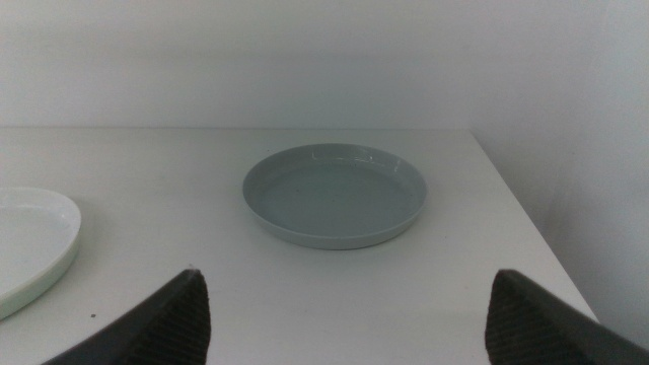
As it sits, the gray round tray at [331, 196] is 2.0 centimetres tall.
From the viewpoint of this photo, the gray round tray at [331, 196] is 48.0 centimetres away.
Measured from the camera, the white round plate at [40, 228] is 41.6 centimetres away.
